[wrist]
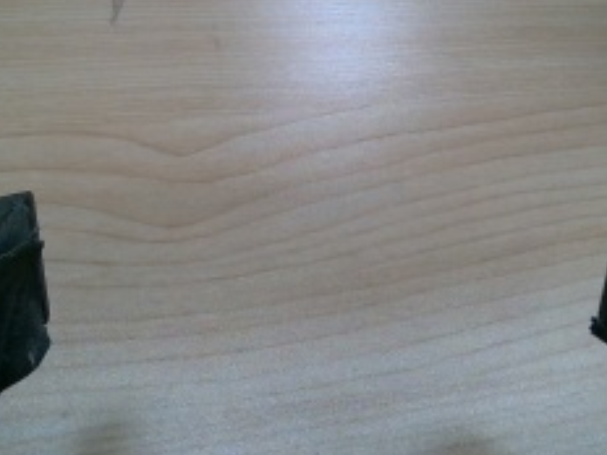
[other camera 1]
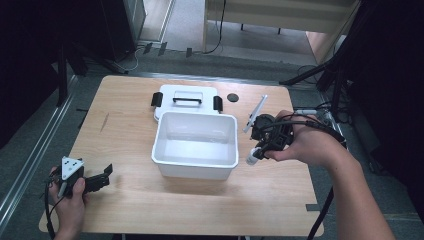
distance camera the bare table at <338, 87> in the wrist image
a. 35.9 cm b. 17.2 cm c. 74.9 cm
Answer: b
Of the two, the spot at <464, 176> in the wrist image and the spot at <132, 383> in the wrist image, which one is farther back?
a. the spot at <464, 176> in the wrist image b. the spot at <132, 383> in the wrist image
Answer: a
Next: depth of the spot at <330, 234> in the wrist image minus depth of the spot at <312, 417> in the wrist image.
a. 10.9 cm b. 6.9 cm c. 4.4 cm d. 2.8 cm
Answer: d
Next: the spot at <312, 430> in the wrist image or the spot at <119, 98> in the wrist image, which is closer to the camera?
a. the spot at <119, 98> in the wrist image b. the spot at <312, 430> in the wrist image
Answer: b
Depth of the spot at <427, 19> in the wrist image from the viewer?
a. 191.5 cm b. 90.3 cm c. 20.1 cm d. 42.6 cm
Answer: c
